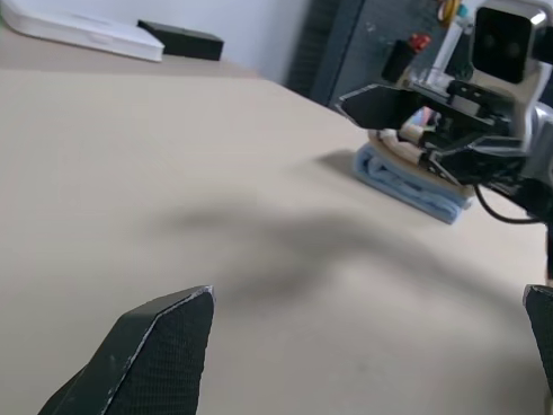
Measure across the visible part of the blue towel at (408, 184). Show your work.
Real size ≈ 14.6 cm
Endpoints: (355, 157), (461, 212)
Apparent size = √((461 - 355)² + (212 - 157)²) = 119 px
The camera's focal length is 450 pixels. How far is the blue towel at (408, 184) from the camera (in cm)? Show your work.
Depth = focal length · real size / apparent size = 450 · 14.6 / 119 = 55.2 cm
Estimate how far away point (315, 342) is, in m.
0.259
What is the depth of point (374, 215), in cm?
47.1
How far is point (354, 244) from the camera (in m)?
0.389
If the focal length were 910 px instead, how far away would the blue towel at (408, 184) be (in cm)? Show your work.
Depth = focal length · real size / apparent size = 910 · 14.6 / 119 = 111.6 cm
